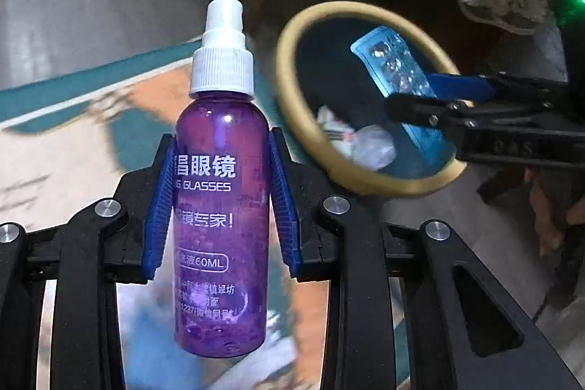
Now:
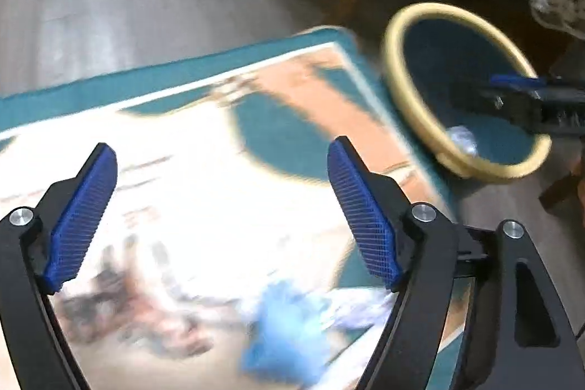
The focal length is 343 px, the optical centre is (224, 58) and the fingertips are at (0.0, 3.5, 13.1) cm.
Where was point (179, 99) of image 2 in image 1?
[59, 117]
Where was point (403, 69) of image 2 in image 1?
[292, 78]
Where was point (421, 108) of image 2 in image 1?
[309, 122]
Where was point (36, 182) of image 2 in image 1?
out of view
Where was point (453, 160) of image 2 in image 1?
[346, 177]
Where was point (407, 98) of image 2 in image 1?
[295, 111]
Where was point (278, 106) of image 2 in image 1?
[154, 121]
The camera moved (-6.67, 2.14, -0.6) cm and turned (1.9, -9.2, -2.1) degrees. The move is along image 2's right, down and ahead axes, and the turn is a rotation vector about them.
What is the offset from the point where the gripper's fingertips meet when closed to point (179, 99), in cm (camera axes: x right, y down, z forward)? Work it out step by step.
In image 1: (59, 117)
Lens distortion: too large to triangulate
Depth by eye: about 31.5 cm
Right of the camera: about -4.2 cm
Down from the camera: about 3.9 cm
Offset = (right, down, depth) - fingertips = (-4.2, 3.9, 31.5) - (0.0, 3.5, 13.1) = (-4.2, 0.4, 18.4) cm
If I closed now, would that point be between the fingertips? no
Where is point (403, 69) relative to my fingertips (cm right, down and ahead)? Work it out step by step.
In image 1: (292, 78)
Lens distortion: too large to triangulate
Depth by eye: about 31.4 cm
Right of the camera: about 18.1 cm
Down from the camera: about 1.1 cm
Offset = (right, down, depth) - fingertips = (18.1, 1.1, 31.4) - (0.0, 3.5, 13.1) = (18.1, -2.4, 18.3) cm
If I closed now, would that point be between the fingertips? no
